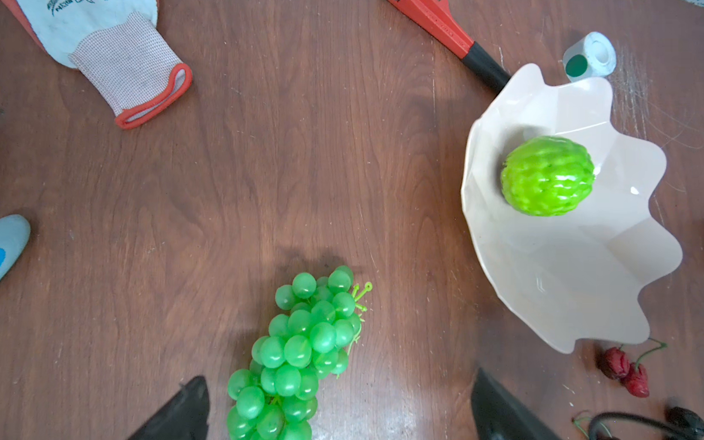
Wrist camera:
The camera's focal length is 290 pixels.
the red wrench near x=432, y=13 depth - 0.32 m.
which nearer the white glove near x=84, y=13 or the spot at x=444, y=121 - The white glove near x=84, y=13.
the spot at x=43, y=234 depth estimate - 0.20 m.
